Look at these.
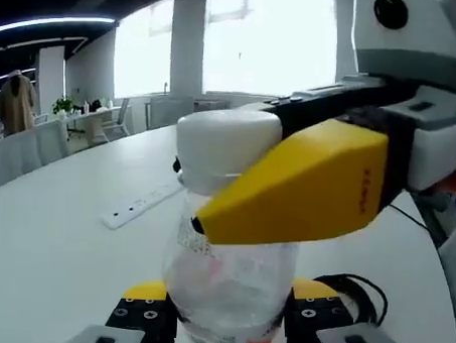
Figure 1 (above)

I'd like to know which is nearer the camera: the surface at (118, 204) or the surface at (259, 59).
surface at (118, 204)
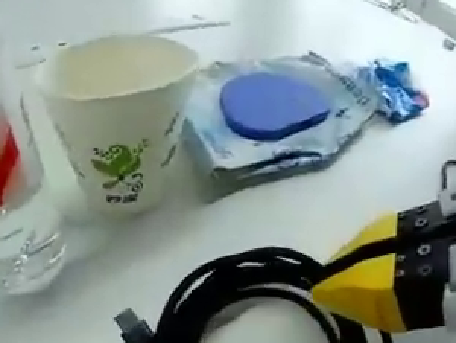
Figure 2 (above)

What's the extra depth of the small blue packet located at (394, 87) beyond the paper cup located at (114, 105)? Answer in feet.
0.8
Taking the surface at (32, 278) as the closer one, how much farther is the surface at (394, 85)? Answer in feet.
0.8
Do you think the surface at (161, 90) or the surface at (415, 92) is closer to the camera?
surface at (161, 90)
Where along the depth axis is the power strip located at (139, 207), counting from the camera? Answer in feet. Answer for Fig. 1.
1.3
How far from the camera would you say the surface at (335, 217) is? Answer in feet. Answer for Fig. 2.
0.7
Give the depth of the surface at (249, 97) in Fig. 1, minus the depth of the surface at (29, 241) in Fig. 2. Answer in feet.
8.2
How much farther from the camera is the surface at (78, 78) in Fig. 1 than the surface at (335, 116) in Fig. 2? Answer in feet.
14.2
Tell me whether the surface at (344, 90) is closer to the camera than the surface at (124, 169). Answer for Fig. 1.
Yes
